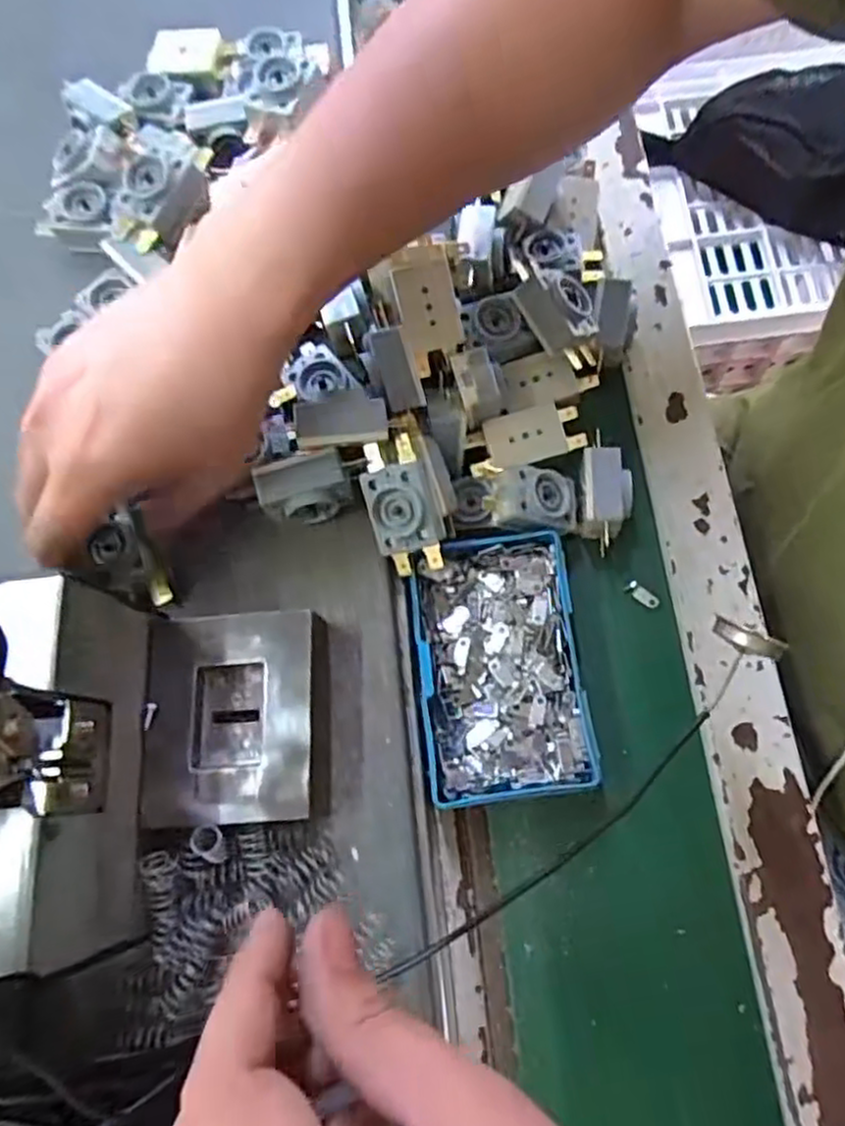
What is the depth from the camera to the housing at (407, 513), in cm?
30.9
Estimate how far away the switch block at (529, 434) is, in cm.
34.6
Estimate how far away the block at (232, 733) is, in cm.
28.6
